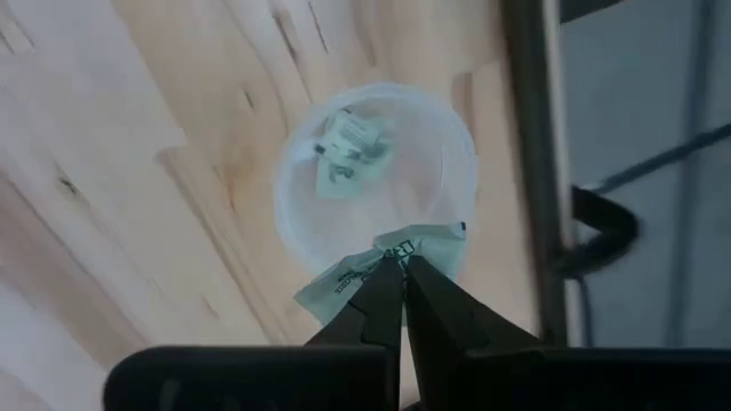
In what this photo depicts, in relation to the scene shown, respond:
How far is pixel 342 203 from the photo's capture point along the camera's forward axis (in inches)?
10.42

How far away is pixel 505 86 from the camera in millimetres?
267

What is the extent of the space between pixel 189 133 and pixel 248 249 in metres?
0.086

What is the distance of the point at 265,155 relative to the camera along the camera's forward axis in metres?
0.238

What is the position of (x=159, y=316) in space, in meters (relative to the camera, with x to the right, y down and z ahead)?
(-0.145, 0.076, 0.256)

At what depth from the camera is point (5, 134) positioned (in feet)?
0.641

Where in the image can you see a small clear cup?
(377, 184)

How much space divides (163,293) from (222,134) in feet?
0.387

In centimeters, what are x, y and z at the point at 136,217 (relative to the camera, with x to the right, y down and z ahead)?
(-14.3, 0.6, 22.8)

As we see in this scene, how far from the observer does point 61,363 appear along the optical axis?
0.813 feet

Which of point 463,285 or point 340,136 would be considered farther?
point 463,285

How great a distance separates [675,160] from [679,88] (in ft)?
0.896

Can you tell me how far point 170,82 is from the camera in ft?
0.683

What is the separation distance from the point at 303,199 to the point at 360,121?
6.5 centimetres

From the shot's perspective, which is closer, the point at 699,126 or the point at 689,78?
the point at 689,78

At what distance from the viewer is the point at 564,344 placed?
1.230 ft

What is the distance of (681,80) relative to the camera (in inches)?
46.83

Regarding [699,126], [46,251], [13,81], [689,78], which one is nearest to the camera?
[13,81]
